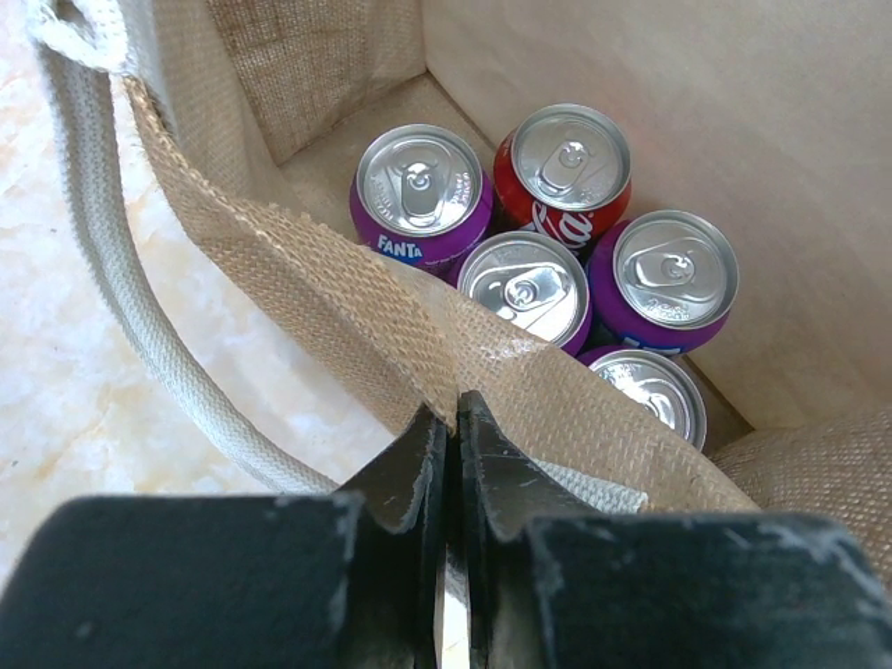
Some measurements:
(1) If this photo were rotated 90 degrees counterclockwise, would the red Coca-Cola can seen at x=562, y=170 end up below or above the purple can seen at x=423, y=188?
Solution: above
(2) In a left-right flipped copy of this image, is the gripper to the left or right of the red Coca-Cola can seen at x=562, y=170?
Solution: right
